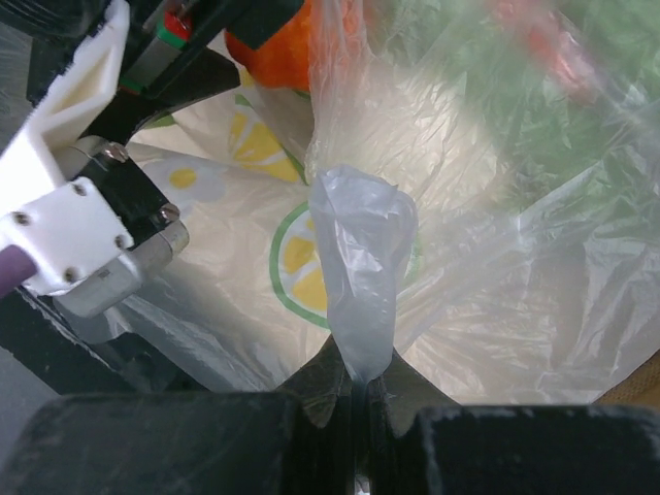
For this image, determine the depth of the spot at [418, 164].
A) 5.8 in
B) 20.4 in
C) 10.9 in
C) 10.9 in
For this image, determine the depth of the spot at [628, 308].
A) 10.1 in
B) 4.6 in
A) 10.1 in
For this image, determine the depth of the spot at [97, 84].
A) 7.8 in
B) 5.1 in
B) 5.1 in
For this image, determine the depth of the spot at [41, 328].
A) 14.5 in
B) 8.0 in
A) 14.5 in
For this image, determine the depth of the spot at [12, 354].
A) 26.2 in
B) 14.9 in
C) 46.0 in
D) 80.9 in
B) 14.9 in
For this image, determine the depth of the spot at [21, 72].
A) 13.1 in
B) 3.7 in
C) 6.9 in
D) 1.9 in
A) 13.1 in
